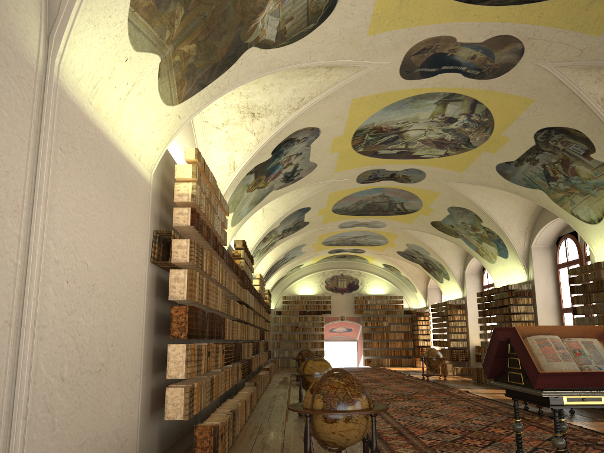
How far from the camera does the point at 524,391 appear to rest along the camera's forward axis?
658 cm

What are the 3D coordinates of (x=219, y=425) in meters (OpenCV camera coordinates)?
(-1.20, 2.75, 7.62)

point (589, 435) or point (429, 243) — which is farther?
point (429, 243)

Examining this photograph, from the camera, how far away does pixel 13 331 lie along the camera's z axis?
4.00m

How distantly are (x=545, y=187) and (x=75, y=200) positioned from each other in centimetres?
1422

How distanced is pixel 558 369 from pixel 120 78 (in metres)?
5.98

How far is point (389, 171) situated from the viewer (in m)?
18.0

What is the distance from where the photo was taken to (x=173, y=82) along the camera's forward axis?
6972 millimetres

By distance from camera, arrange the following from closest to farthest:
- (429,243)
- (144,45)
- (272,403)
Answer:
(144,45), (272,403), (429,243)

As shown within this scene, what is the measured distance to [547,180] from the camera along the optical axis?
1519 cm

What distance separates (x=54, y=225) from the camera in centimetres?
453

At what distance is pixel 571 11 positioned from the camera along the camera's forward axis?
9.06 metres

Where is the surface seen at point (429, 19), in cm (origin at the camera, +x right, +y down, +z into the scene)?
(228, -389, 935)

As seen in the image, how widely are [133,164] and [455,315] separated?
76.8ft

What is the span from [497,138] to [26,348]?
13155mm

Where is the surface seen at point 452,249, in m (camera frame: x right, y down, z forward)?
(7.79, 0.67, 27.15)

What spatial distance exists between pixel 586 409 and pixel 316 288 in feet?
80.9

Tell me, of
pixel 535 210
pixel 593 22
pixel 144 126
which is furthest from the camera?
pixel 535 210

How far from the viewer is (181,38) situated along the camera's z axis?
254 inches

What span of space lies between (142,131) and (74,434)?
375 centimetres

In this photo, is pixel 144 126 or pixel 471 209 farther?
pixel 471 209

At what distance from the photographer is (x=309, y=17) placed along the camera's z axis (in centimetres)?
820

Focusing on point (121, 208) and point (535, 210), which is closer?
point (121, 208)
